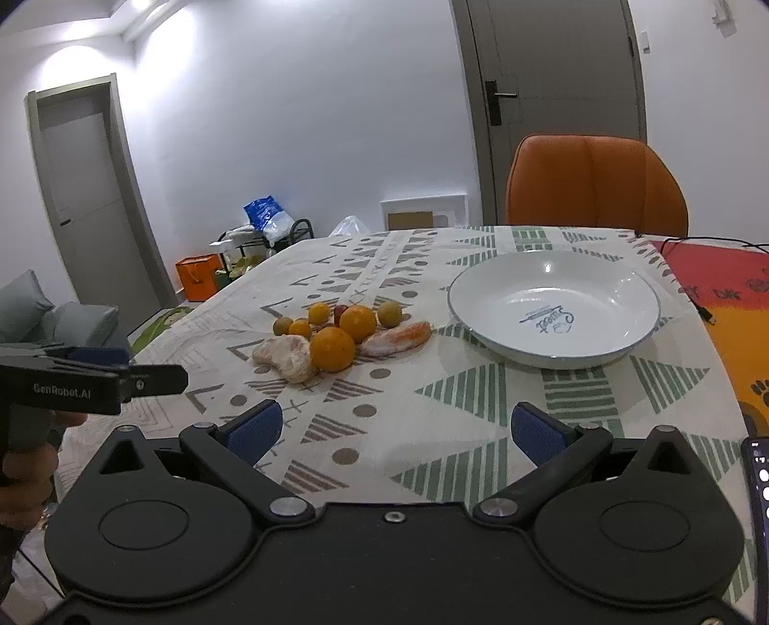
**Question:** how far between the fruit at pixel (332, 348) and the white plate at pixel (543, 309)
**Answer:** 21 cm

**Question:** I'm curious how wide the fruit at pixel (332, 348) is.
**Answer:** I'd estimate 4 cm.

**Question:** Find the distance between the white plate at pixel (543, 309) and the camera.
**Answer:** 35 cm, roughly.

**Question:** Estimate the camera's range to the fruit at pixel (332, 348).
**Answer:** Estimated at 31 cm.

